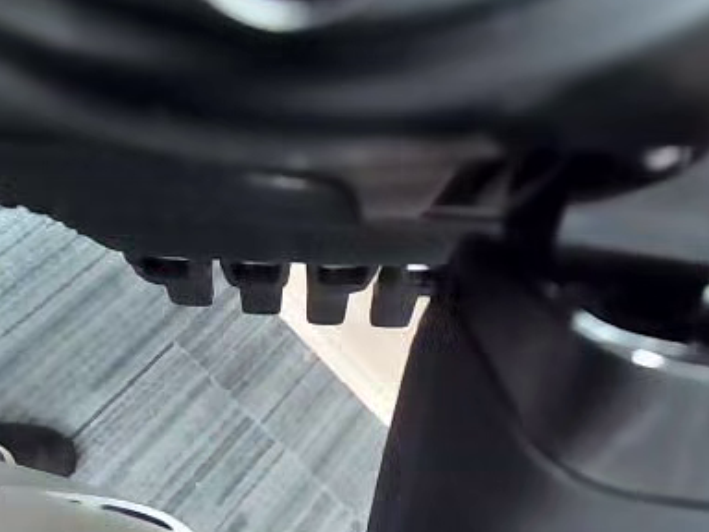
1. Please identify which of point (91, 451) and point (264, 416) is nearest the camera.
Pretty sure it's point (91, 451).
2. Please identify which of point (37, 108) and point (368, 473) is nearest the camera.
Pretty sure it's point (37, 108).
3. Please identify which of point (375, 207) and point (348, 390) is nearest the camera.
Pretty sure it's point (375, 207).
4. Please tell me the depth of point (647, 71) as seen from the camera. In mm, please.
50 millimetres, roughly.
